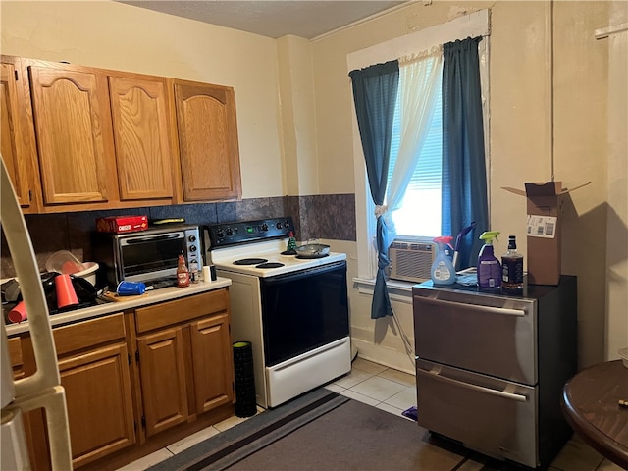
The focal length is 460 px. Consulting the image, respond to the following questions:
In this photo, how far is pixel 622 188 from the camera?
87.7 inches

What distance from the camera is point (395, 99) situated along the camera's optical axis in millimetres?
3158

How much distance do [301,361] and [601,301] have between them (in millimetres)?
1754

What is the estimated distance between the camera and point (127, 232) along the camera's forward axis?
2.51 m

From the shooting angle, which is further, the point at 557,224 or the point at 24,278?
the point at 557,224

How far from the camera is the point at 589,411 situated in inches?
54.0

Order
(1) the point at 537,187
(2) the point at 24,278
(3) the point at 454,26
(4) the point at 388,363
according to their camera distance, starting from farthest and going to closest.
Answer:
(4) the point at 388,363
(3) the point at 454,26
(1) the point at 537,187
(2) the point at 24,278

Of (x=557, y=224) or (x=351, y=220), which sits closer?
(x=557, y=224)

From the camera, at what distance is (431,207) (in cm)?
314

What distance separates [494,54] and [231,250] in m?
2.10

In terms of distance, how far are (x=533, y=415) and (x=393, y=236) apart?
1.58m

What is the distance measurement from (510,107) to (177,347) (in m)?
2.32

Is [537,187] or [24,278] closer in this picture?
[24,278]

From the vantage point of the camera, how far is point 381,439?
8.23ft

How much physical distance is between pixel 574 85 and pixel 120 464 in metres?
3.06

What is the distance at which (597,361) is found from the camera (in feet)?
7.95

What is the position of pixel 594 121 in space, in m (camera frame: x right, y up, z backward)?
(1.42, 0.58, -2.33)

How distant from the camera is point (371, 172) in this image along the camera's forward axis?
3314 mm

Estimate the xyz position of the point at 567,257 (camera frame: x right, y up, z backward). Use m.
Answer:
(1.37, -0.12, -2.48)

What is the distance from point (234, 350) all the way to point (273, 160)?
1.54 metres

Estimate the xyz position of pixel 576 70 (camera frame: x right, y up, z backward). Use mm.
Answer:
(1350, 850, -2361)

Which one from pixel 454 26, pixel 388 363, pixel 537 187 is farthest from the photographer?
pixel 388 363

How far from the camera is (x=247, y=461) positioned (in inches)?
93.2
